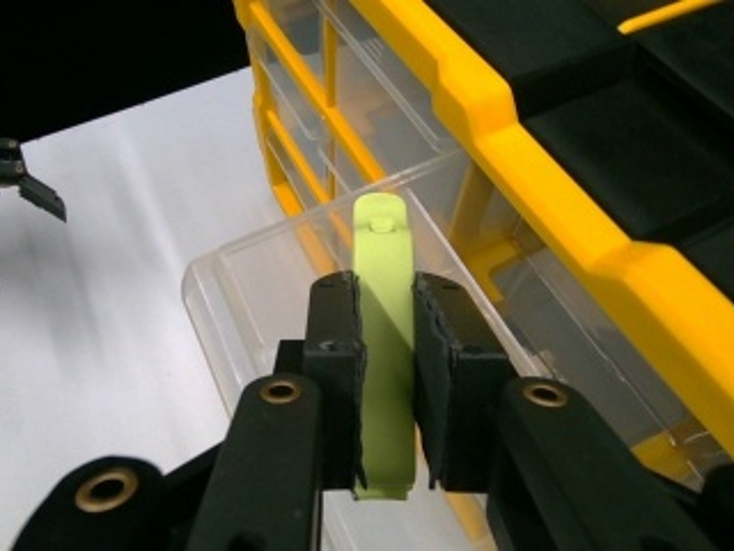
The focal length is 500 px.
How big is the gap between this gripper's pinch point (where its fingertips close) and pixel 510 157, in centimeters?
7.2

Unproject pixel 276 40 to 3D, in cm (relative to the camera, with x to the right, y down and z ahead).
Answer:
(-6.1, -15.7, 32.8)

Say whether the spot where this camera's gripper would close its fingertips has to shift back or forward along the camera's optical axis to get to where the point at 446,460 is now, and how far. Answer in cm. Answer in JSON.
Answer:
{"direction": "back", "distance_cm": 3.9}

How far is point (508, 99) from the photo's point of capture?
0.16 m

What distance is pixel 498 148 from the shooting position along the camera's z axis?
155 mm

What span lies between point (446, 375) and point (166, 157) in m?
0.56

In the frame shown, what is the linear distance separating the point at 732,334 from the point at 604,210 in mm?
45

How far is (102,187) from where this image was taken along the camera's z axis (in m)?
0.53

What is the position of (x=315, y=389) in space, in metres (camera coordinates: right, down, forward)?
(-0.007, 0.015, 0.067)

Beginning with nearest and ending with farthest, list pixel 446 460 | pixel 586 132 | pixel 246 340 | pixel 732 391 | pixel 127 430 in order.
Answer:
pixel 446 460 → pixel 732 391 → pixel 246 340 → pixel 586 132 → pixel 127 430

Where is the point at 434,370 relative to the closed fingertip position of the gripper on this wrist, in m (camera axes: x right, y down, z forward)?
(0.009, 0.008, -0.034)

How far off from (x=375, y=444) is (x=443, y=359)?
0.075 ft

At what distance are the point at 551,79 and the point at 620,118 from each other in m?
0.03

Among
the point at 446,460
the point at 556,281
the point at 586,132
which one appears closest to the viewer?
the point at 446,460

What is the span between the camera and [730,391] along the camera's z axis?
113mm

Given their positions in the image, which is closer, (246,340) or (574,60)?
(246,340)

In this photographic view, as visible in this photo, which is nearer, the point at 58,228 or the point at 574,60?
the point at 574,60

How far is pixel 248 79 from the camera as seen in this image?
0.62 metres

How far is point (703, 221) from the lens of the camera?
13.7 centimetres

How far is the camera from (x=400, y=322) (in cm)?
9.2

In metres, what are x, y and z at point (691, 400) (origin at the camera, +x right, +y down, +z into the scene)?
(0.076, 0.029, 0.122)

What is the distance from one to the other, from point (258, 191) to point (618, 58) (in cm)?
41.6

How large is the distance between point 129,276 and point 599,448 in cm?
49.2

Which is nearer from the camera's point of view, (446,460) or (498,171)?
(446,460)

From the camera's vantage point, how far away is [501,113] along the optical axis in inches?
6.20

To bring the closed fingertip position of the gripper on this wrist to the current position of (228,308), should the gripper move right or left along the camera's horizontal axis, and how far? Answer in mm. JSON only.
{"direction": "left", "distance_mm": 41}

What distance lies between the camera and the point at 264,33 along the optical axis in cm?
33.5
